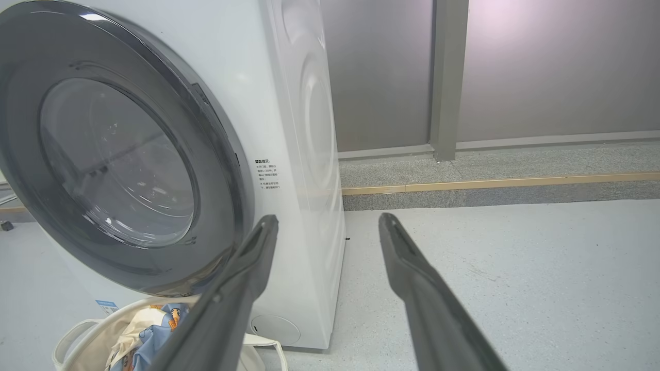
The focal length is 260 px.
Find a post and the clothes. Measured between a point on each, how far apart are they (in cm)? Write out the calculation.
Post: pixel (449, 77), depth: about 111.3 cm
Clothes: pixel (154, 329), depth: about 44.9 cm
Difference in the image plane: about 112.3 cm
Depth difference = 111.3 - 44.9 = 66.4 cm
Distance = sqrt(difference in the image plane^2 + depth difference^2) = sqrt(112.3^2 + 66.4^2) = 130.5 cm
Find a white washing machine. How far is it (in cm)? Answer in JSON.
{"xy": [299, 128], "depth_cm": 43.3}
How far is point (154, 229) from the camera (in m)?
0.508
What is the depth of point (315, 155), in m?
0.541
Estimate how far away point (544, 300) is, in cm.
65.3
